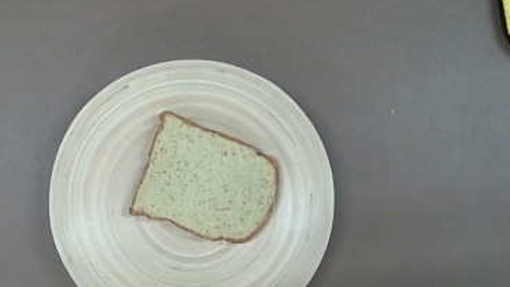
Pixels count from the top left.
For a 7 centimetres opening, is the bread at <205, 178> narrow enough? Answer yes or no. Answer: No.
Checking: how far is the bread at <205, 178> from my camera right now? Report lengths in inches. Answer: Roughly 22.8 inches from the viewpoint.
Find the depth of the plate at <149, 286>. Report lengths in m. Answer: The plate at <149, 286> sits about 0.602 metres away.
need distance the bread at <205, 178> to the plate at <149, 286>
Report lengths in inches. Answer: Just about 5.3 inches.
